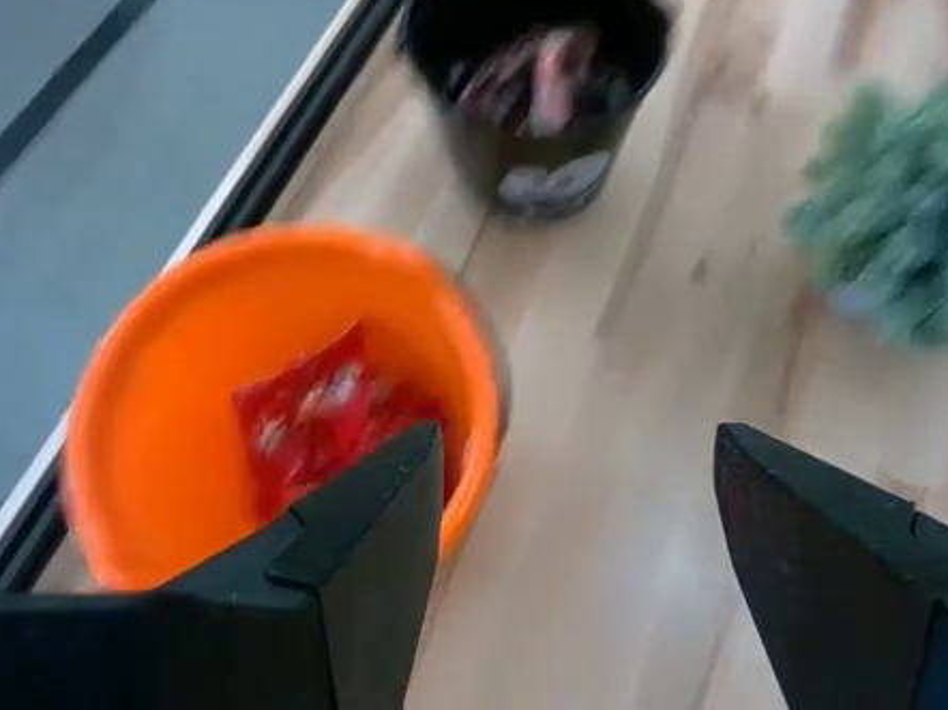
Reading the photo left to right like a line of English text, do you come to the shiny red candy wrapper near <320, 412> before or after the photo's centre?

before

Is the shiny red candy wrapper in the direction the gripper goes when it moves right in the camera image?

no

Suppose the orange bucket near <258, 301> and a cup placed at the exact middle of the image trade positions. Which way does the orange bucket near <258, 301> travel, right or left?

right

